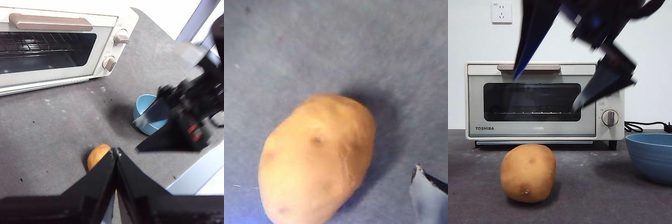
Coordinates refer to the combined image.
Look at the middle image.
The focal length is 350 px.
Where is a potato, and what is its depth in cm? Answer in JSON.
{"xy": [317, 162], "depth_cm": 19.6}
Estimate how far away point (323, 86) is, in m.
0.26
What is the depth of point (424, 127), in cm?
23.2
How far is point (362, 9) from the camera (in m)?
0.26
